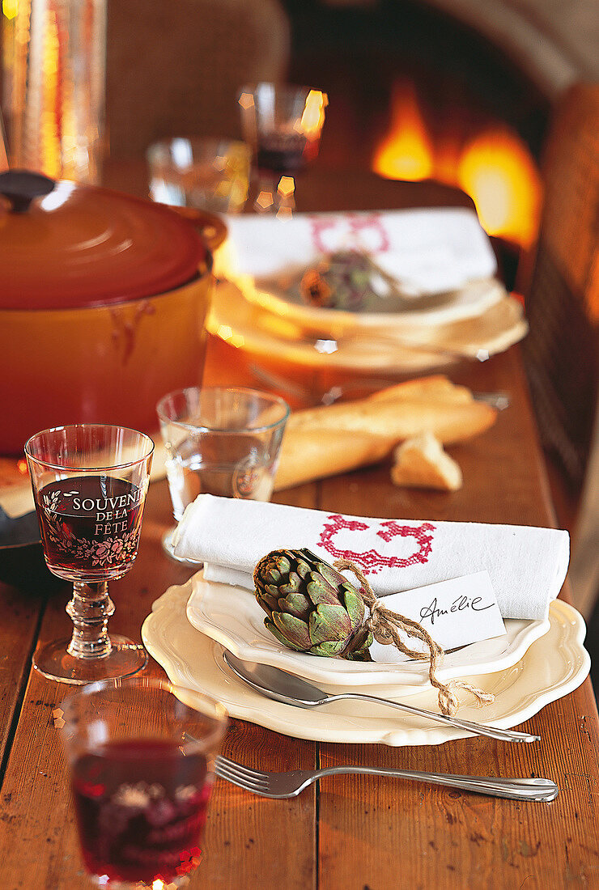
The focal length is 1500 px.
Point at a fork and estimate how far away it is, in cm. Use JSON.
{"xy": [307, 777], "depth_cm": 83.2}
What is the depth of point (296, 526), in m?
0.958
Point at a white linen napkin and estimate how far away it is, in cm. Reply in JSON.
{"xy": [377, 548], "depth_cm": 94.6}
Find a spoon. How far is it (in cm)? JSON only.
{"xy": [316, 697], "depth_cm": 86.5}
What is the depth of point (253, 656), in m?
0.855
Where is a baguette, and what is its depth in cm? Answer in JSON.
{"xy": [376, 427], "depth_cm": 120.7}
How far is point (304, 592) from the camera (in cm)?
86.5
